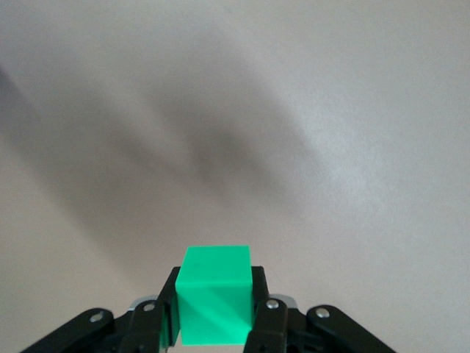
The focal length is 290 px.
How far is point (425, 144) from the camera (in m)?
0.271
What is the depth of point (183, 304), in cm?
12.6
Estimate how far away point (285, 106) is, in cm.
28.7
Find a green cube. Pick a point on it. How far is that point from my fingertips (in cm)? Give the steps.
Where the fingertips would meet: pixel (218, 281), depth: about 16.4 cm
Green cube: pixel (214, 282), depth: about 12.4 cm
Forward = object depth - fingertip depth = 12.4 - 16.4 = -4.0 cm
Right of the fingertips: about 0.1 cm
Down from the fingertips: about -1.4 cm
Distance = sqrt(forward^2 + right^2 + down^2) = sqrt((-4.0)^2 + 0.1^2 + (-1.4)^2) = 4.2 cm
